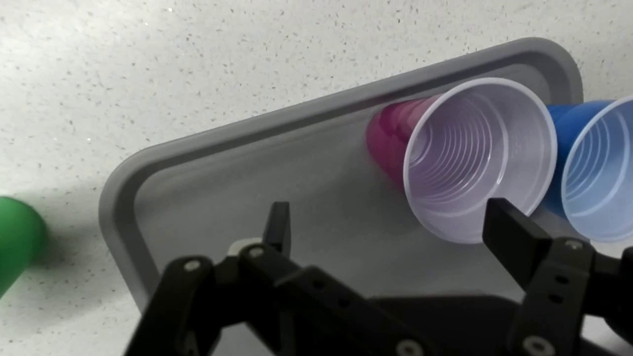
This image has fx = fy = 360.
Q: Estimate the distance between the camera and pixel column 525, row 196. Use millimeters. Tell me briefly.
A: About 225 millimeters from the camera.
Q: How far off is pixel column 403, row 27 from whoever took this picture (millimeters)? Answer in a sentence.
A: I'd say 292 millimeters.
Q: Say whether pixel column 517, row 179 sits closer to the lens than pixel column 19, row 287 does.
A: yes
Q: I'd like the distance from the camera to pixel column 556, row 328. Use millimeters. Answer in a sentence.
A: It's 73 millimeters away.
